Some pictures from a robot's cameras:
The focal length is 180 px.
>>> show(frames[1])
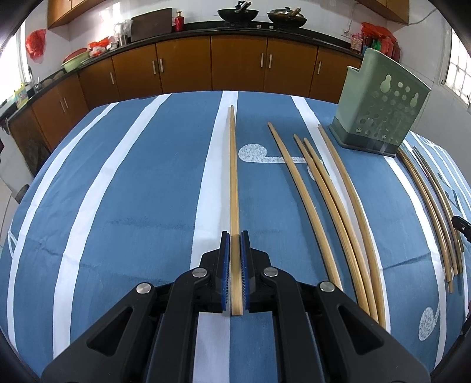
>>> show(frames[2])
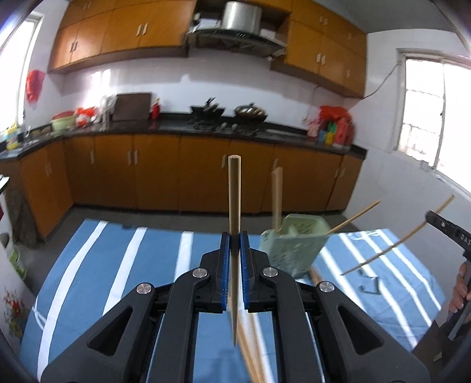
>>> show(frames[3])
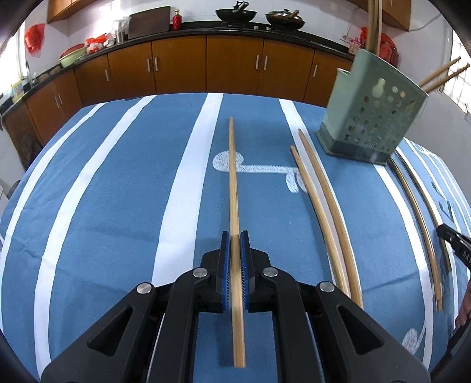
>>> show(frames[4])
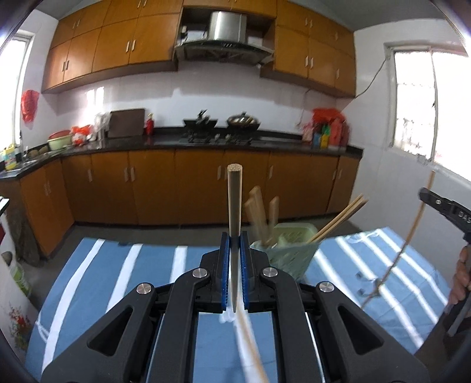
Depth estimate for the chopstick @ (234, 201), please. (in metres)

0.098

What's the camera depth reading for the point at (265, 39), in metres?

1.439

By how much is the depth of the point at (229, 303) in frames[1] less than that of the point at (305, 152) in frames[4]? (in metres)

1.426

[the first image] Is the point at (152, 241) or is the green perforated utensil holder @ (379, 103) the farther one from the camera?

green perforated utensil holder @ (379, 103)

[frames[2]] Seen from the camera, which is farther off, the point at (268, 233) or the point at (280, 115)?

point at (280, 115)

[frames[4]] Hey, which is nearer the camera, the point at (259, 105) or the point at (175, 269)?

point at (175, 269)

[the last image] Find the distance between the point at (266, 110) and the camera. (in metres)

1.863

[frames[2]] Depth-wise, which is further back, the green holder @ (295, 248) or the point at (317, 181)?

point at (317, 181)

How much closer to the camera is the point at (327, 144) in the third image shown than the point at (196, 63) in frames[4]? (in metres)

1.306

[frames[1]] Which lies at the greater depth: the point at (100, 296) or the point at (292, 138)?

point at (292, 138)

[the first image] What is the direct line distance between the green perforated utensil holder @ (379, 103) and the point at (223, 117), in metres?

0.217

